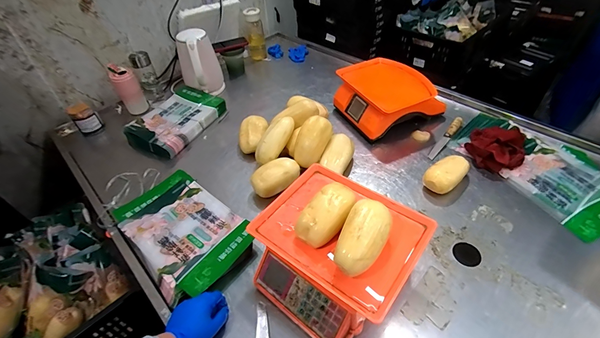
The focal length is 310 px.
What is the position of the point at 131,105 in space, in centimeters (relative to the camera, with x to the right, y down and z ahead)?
(-64.4, -24.1, 118.5)

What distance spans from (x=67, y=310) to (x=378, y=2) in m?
1.721

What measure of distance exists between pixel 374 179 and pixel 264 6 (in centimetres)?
121.6

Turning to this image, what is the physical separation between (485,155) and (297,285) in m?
0.632

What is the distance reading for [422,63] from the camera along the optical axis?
68.81 inches

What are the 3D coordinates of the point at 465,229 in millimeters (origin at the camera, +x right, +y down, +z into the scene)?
(395, 144, 739)

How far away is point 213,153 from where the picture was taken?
1018 mm

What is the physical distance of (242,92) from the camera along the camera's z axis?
4.251 ft

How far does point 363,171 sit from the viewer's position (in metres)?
0.894

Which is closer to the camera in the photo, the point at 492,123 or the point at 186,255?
the point at 186,255

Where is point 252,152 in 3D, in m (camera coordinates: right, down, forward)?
(-0.146, -0.051, 0.953)

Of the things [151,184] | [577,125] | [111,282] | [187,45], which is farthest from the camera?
[577,125]

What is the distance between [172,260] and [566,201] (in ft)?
3.158

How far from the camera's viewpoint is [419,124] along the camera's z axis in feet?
3.411

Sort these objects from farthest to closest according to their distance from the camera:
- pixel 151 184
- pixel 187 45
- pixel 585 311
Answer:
pixel 187 45
pixel 151 184
pixel 585 311

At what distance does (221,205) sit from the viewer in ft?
2.569

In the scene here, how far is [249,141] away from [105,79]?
26.99 inches

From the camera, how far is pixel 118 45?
119.6 centimetres

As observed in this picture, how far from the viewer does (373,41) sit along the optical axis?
1694 mm

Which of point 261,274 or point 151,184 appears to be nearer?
point 261,274

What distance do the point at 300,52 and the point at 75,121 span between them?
961mm

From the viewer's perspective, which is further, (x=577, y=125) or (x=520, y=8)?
(x=520, y=8)

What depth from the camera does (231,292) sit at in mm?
665
